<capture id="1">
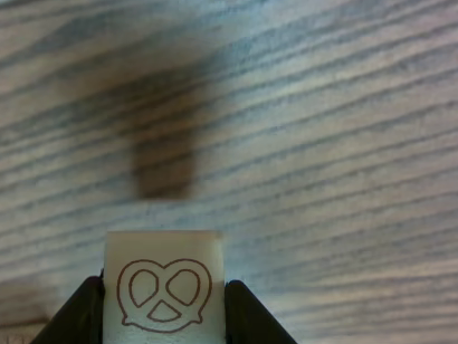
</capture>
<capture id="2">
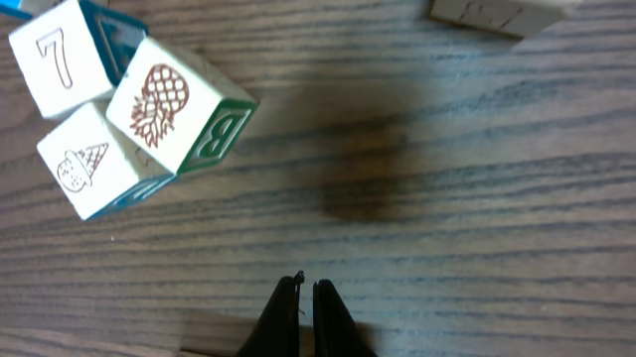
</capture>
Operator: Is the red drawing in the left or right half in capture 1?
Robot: left
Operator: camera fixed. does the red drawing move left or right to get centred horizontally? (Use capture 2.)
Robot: right
